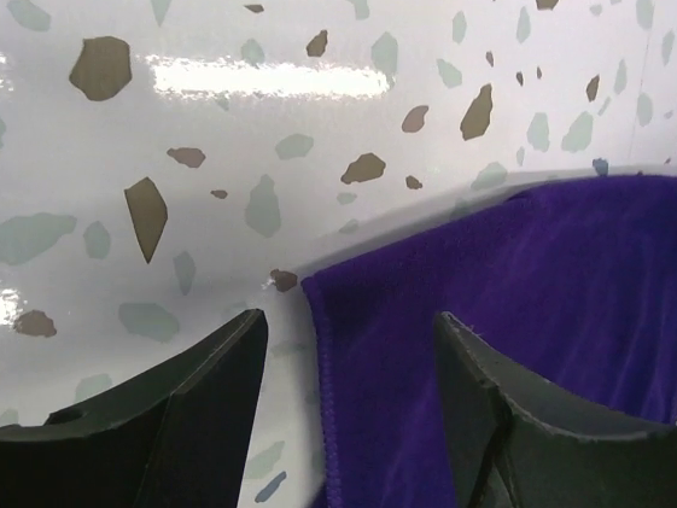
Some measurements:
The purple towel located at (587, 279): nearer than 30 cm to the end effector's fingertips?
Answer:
Yes.
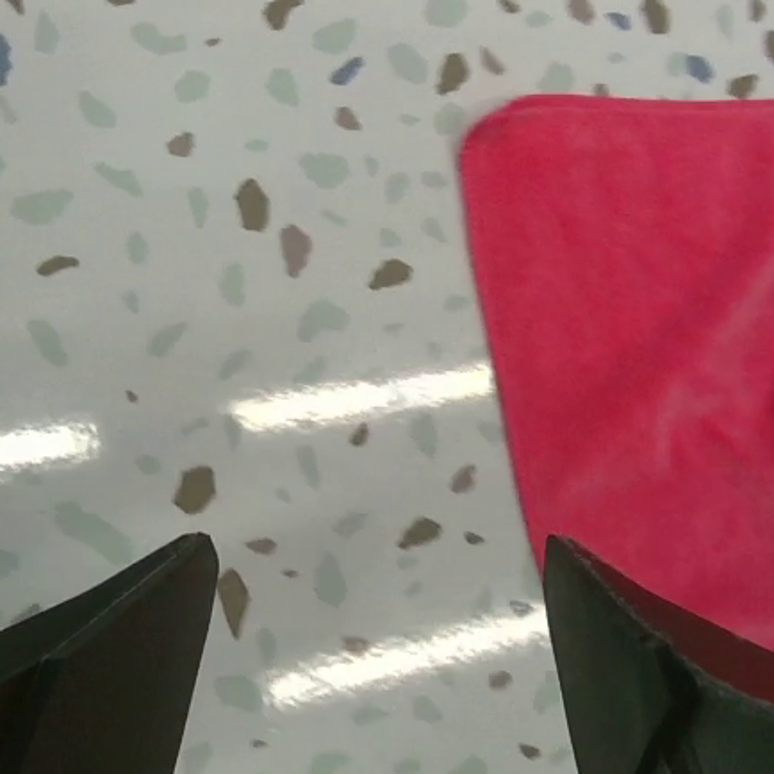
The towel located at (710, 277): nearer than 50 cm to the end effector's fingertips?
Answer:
Yes.
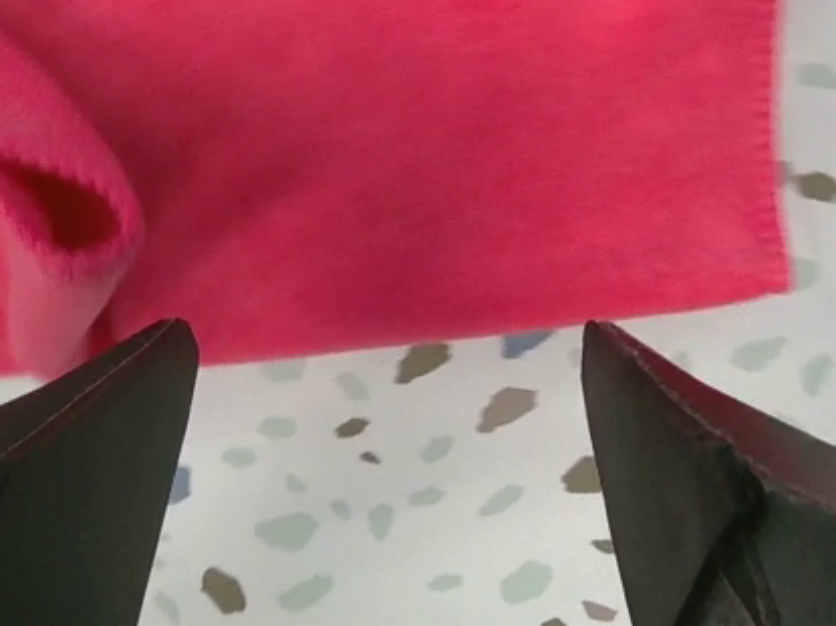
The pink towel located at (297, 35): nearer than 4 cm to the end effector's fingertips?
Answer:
No.
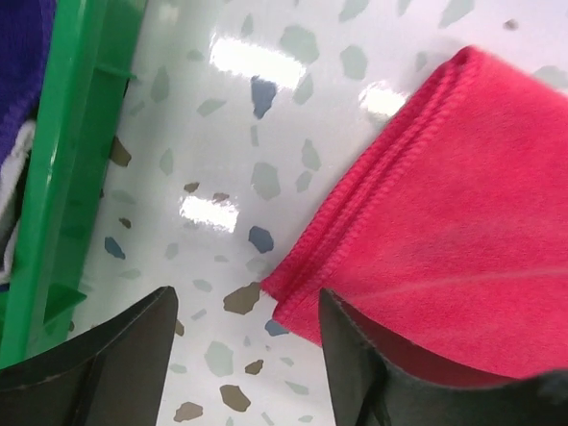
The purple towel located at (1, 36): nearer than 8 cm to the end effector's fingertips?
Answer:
No.
